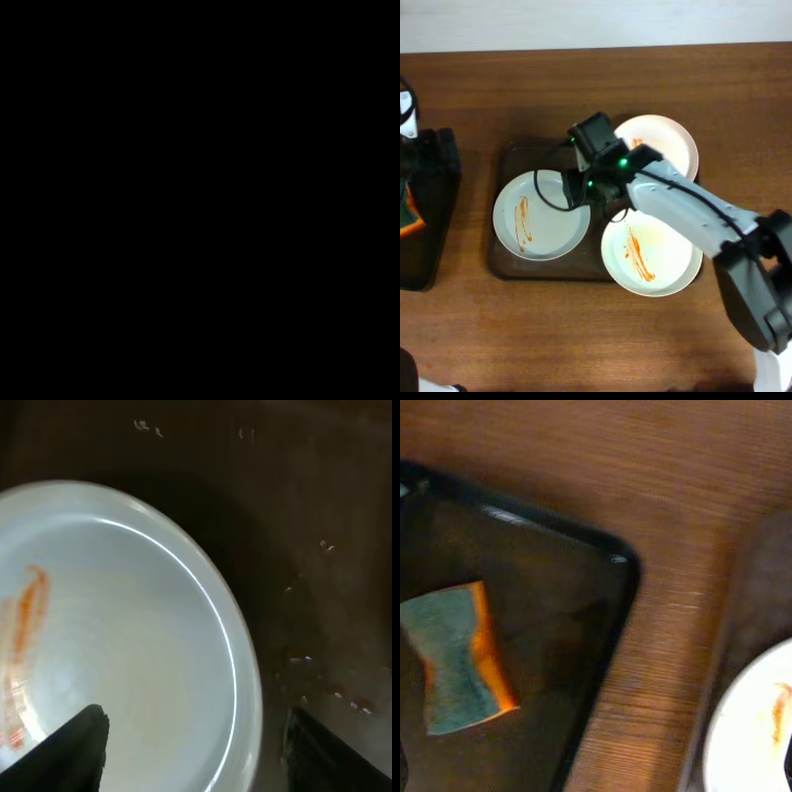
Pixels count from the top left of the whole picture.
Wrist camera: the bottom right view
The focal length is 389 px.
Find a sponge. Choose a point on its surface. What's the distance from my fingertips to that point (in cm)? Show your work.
Where the fingertips would meet: at (595, 752), depth: about 9.5 cm
Sponge: at (460, 655), depth: about 25.6 cm
Ahead = object depth - fingertip depth = 25.6 - 9.5 = 16.1 cm
Right of the fingertips: about -9.2 cm
Down from the fingertips: about -0.7 cm
Total distance = sqrt(ahead^2 + right^2 + down^2) = sqrt(16.1^2 + (-9.2)^2 + (-0.7)^2) = 18.6 cm
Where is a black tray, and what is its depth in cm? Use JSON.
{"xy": [557, 640], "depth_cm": 28.4}
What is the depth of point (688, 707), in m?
0.285
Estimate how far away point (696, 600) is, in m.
0.285
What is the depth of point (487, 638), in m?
0.263
